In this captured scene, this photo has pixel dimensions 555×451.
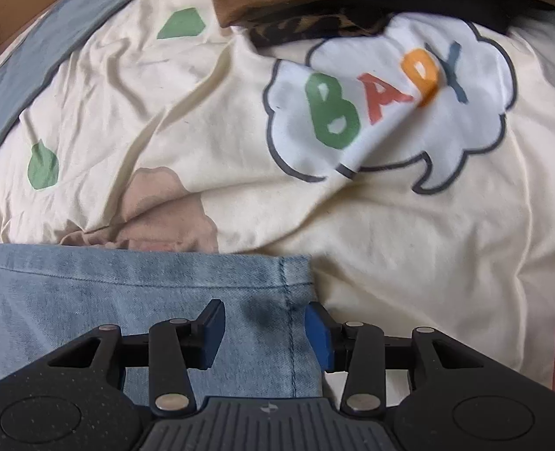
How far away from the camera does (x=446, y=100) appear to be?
18.2 centimetres

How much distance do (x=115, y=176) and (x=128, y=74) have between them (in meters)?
0.12

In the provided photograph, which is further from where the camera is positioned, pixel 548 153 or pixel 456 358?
pixel 548 153

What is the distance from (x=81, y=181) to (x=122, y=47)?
160mm

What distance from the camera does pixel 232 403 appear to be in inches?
2.32

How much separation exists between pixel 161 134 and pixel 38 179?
20.0 centimetres

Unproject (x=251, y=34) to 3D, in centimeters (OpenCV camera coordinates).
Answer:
(-1.9, -14.3, 21.6)

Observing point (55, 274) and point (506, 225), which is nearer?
point (506, 225)

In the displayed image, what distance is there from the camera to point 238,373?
0.519ft

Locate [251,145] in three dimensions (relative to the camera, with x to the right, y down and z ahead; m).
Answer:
(-0.016, -0.050, 0.200)

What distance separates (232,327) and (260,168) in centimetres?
9.3

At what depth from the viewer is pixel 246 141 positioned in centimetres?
20.2

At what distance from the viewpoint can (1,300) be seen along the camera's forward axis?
0.25 metres

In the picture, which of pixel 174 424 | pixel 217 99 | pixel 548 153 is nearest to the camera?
pixel 174 424

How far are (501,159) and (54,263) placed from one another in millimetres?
334

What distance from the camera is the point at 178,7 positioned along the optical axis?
276 millimetres

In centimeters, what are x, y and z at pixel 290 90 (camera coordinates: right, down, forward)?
(0.9, -8.7, 19.9)

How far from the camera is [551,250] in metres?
0.14

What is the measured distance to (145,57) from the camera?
10.76 inches

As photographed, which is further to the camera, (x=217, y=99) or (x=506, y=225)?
(x=217, y=99)

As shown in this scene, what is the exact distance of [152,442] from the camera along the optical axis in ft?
0.15

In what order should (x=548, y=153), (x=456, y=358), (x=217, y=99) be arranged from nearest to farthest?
(x=456, y=358), (x=548, y=153), (x=217, y=99)

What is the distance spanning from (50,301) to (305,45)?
28.5 centimetres
